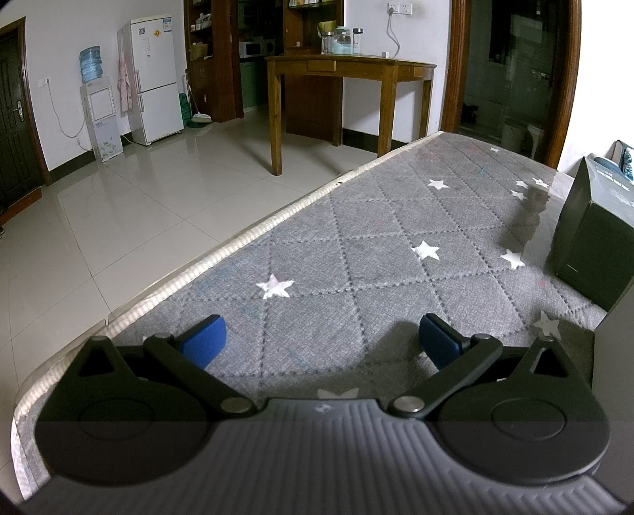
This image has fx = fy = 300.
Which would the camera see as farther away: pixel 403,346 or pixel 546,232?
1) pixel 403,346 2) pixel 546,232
2
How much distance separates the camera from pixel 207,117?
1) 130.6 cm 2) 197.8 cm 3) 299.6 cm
3
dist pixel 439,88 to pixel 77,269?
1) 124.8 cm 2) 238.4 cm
2
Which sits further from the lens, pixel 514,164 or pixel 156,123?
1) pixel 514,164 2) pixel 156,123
2
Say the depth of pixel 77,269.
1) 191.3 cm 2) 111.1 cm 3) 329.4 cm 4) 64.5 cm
2
